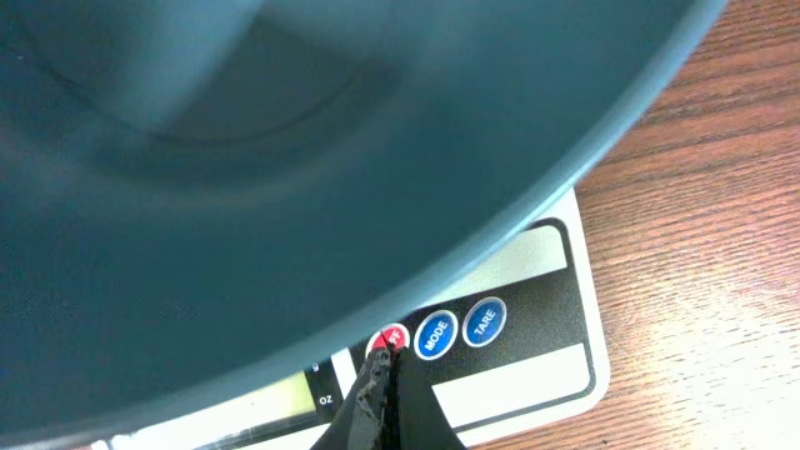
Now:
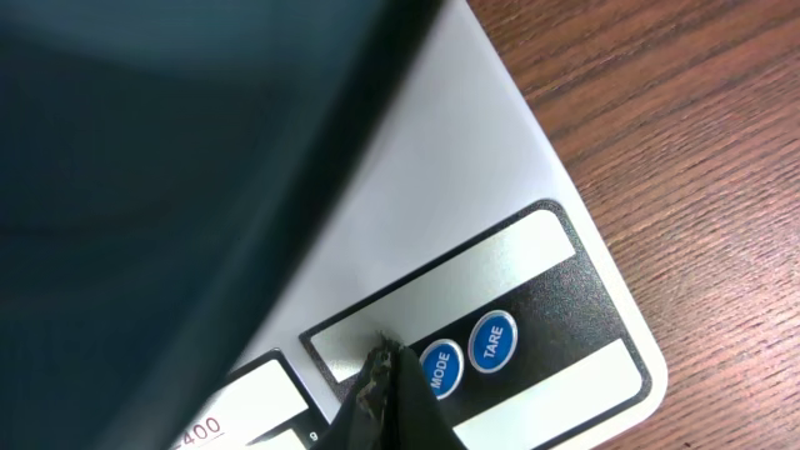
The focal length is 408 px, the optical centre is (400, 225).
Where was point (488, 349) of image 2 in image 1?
[479, 327]
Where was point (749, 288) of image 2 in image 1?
[682, 330]
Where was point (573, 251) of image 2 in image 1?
[565, 265]
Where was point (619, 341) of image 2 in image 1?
[580, 345]
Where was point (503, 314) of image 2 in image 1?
[499, 301]
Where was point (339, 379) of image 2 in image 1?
hidden
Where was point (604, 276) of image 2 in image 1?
[583, 291]
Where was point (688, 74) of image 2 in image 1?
[681, 151]
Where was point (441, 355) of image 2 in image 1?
[441, 323]
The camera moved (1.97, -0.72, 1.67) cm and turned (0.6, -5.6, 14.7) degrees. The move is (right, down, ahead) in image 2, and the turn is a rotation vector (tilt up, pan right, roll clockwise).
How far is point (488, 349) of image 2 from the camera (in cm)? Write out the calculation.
Match in image 1: (479, 327)
Lens distortion: small
Corrected for the turn = (479, 327) rotated by (-0.6, 5.6, -14.7) degrees = (546, 305)
Disparity in x = 546 - 488 = 58 px
Pixels from centre = 546 - 400 = 146 px
Depth = (focal length * move right - pixels from centre * move ahead) / disparity = (408 * 1.97 - 146 * 1.67) / 58 = (803.76 - 243.82) / 58 = 559.94 / 58 = 9.7 cm
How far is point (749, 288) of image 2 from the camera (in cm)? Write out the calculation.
Match in image 1: (682, 330)
Lens distortion: small
Corrected for the turn = (682, 330) rotated by (-0.6, 5.6, -14.7) degrees = (766, 257)
Disparity in y = 257 - 288 = -31 px
Pixels from centre = 257 - 225 = 32 px
Depth = (focal length * move down - pixels from centre * move ahead) / disparity = (408 * (-0.72) - 32 * 1.67) / (-31) = (-293.76 - 53.44) / (-31) = -347.2 / (-31) = 11.2 cm
